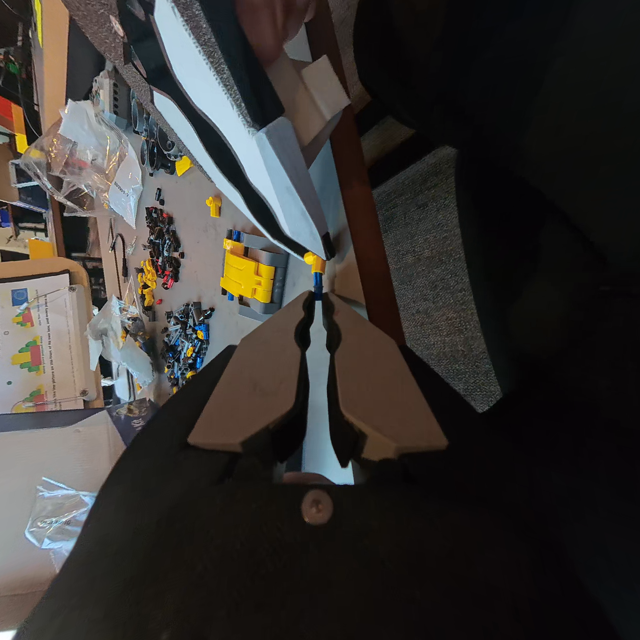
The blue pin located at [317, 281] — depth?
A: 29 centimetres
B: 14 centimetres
B
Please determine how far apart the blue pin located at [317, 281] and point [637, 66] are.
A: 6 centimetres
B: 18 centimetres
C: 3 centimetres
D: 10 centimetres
B
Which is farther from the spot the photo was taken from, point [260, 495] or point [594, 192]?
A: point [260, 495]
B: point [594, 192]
B
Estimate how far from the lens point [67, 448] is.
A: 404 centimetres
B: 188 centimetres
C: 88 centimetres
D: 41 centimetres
D
